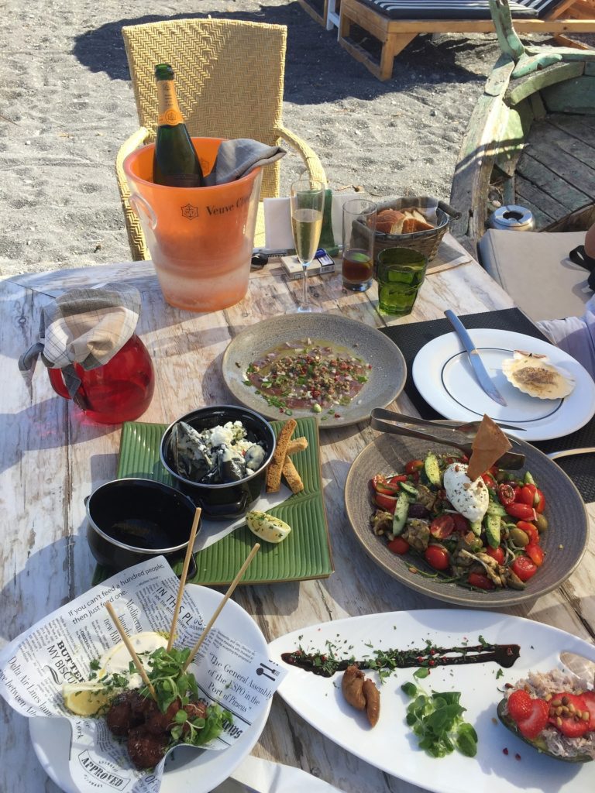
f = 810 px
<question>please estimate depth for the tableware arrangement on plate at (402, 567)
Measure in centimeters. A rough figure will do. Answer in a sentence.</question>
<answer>The depth of the tableware arrangement on plate at (402, 567) is 81 centimeters.</answer>
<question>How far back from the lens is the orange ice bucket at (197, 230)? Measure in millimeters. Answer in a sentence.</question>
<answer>The orange ice bucket at (197, 230) sits 1078 millimeters from the camera.</answer>
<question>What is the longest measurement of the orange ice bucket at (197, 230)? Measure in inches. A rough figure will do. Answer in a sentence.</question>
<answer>From one end to the other, the orange ice bucket at (197, 230) is roughly 10 inches.</answer>
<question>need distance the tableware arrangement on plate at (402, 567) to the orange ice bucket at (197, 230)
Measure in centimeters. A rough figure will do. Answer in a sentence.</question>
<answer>Between the tableware arrangement on plate at (402, 567) and the orange ice bucket at (197, 230), the distance is 53 centimeters.</answer>
